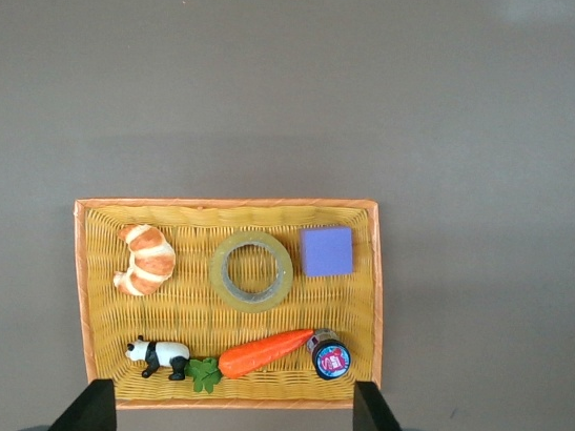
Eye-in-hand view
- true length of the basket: 397 mm.
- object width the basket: 278 mm.
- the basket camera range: 597 mm.
